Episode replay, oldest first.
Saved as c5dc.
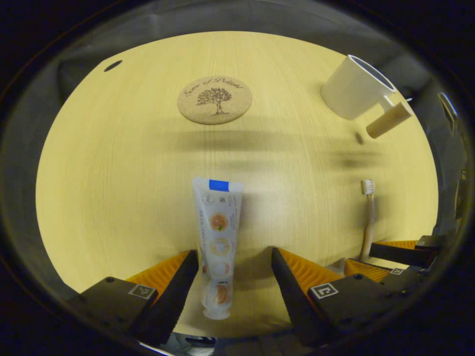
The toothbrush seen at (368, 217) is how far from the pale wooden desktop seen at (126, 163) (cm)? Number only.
31.1
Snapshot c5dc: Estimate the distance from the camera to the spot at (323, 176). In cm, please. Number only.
16.1
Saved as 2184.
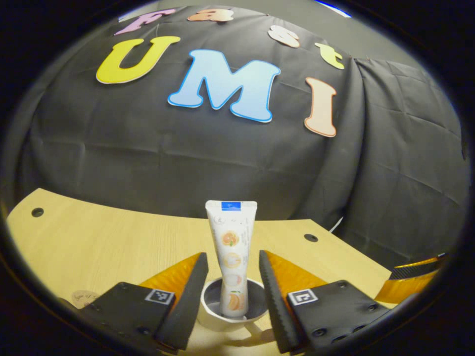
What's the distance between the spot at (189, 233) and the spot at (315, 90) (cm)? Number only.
81.4
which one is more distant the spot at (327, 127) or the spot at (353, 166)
spot at (353, 166)
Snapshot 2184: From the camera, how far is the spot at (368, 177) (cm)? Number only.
65.0
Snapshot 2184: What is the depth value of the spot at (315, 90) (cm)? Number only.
56.1
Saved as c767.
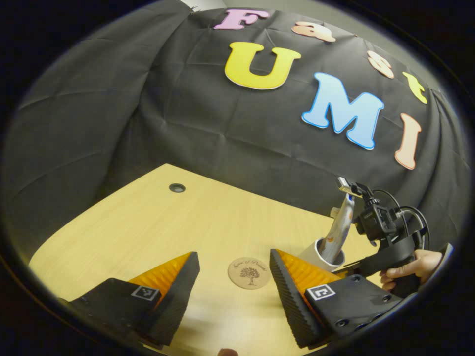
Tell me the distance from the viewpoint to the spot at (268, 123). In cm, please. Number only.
66.8
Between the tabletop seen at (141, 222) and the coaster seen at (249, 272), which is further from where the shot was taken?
tabletop
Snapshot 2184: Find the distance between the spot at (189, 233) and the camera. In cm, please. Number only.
39.3
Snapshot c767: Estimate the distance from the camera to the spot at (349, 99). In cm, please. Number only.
52.5
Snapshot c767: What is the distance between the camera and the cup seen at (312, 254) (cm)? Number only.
27.9
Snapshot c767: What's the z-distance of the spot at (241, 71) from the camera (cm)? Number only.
60.9
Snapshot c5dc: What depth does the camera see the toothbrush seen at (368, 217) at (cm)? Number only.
15.4
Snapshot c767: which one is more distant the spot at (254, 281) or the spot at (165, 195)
spot at (165, 195)
